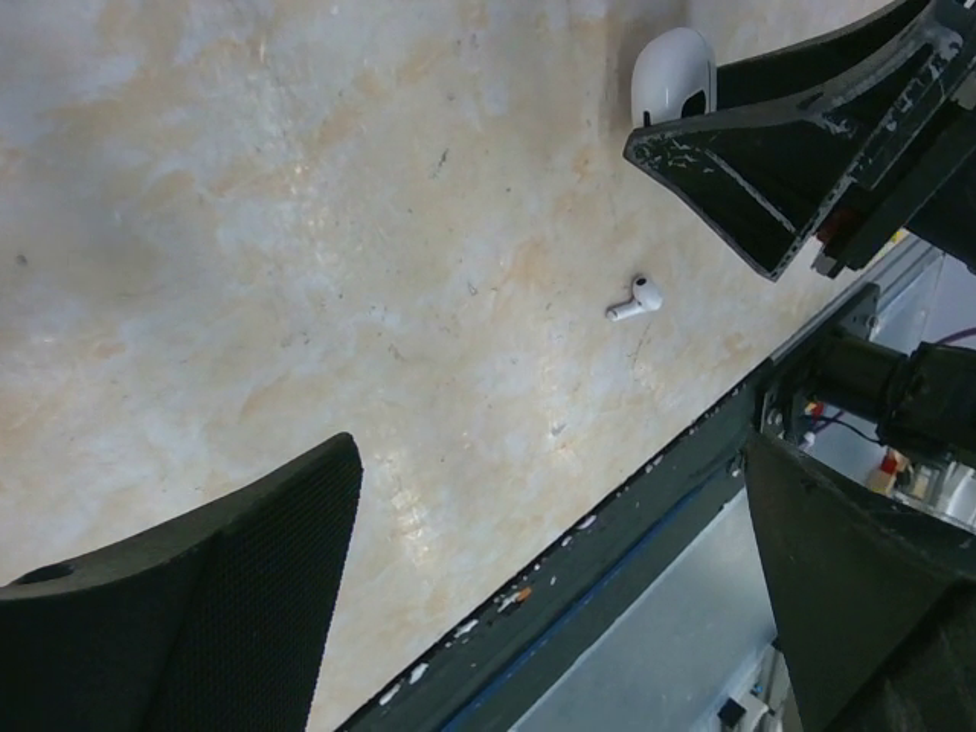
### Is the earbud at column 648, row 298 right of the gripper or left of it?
right

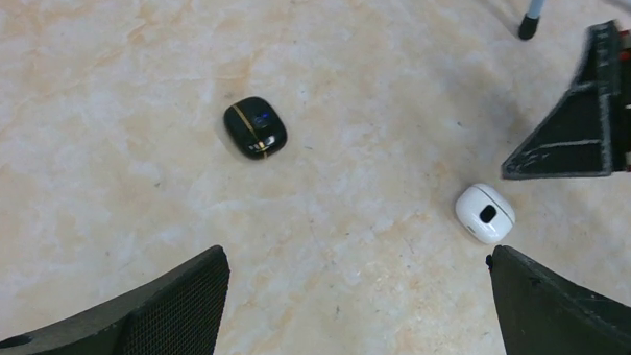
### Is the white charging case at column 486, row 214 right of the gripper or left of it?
right

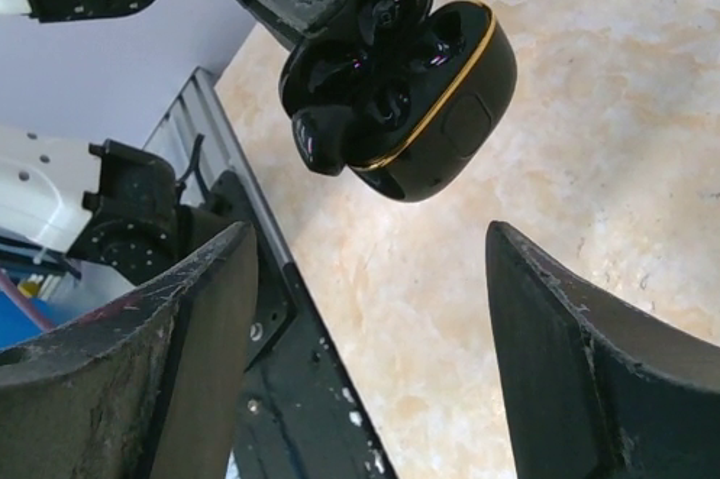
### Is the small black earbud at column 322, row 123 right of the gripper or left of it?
left

